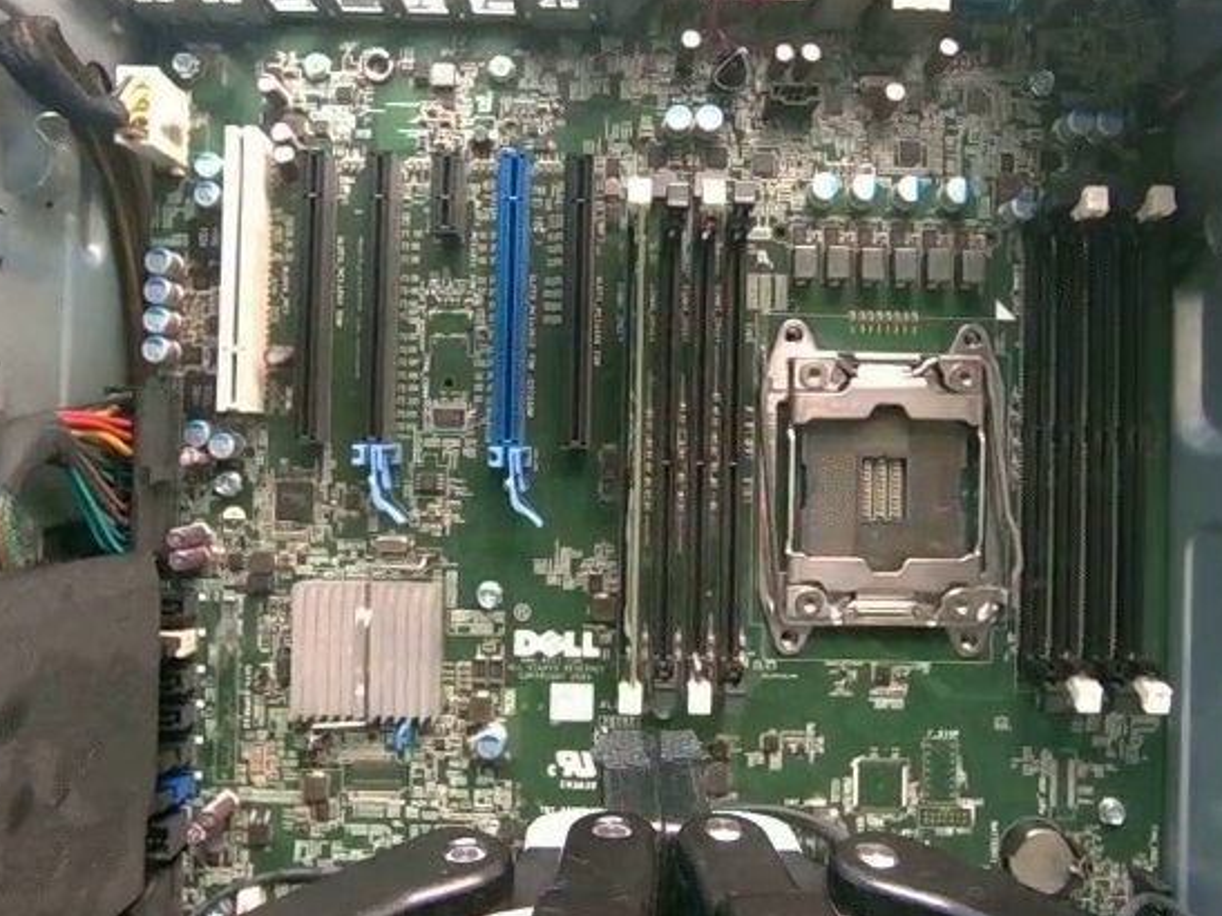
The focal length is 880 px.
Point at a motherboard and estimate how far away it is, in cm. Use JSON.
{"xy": [599, 363], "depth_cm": 27.5}
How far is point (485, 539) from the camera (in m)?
0.27
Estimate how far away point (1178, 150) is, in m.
0.27
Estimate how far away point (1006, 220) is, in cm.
27.5
